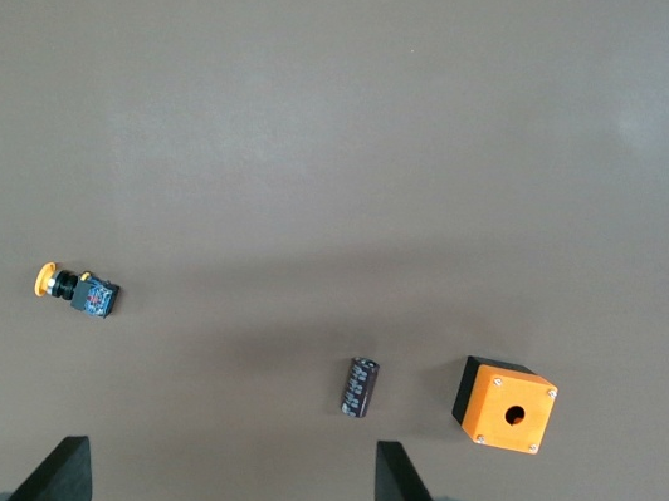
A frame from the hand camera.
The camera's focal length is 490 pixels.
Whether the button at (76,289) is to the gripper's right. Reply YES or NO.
NO
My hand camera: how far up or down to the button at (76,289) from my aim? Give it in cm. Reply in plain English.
Go 0.5 cm up.
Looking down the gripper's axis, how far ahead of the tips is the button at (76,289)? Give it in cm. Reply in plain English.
The button at (76,289) is 35.2 cm ahead.
